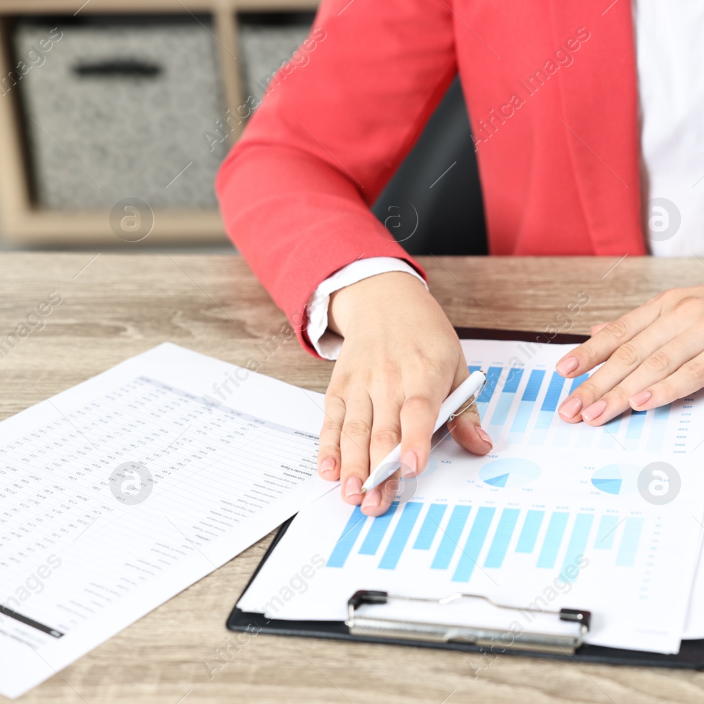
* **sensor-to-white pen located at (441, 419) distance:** 71.9cm.
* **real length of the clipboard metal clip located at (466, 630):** 10.7cm.
